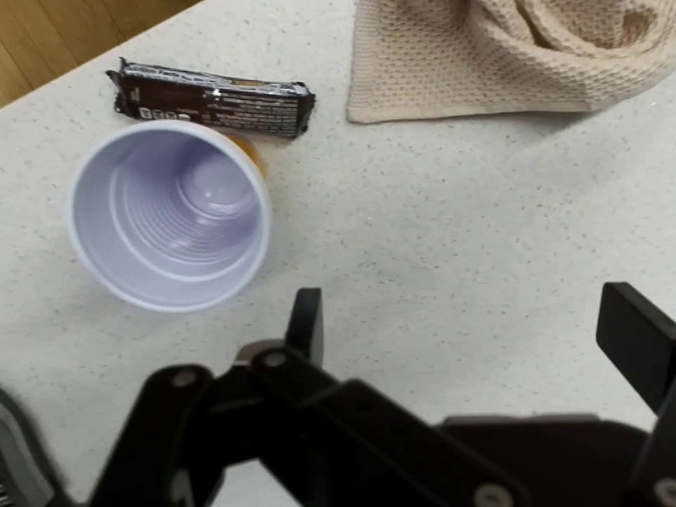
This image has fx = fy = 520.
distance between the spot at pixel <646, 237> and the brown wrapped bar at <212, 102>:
34.1 cm
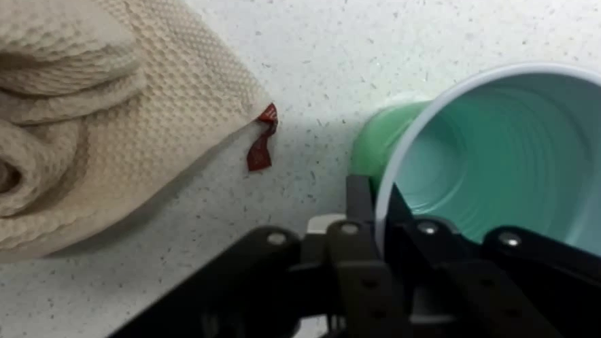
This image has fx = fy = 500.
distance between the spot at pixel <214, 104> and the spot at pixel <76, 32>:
7.7 cm
